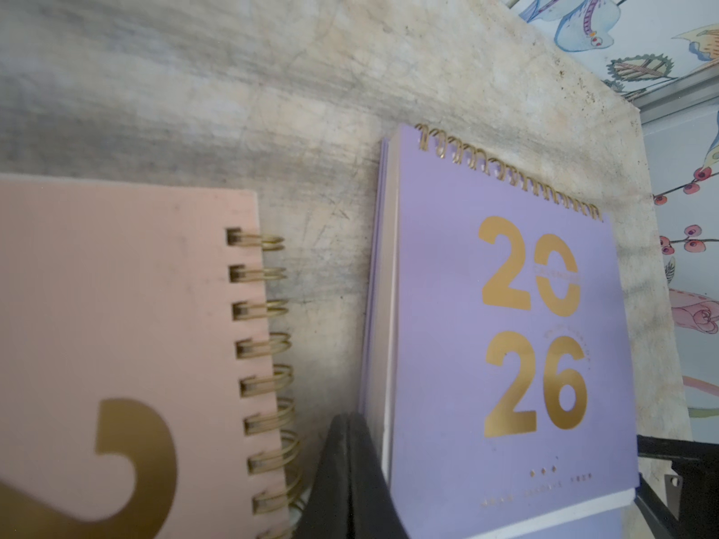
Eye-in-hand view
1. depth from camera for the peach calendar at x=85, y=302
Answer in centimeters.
6.0 centimeters.
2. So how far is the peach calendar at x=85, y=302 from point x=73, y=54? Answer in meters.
0.056 meters.
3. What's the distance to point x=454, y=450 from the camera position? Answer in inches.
4.0 inches.
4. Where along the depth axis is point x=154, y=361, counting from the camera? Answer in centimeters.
6.4 centimeters.
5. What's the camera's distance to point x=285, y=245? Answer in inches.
3.7 inches.
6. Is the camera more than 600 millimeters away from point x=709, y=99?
No.
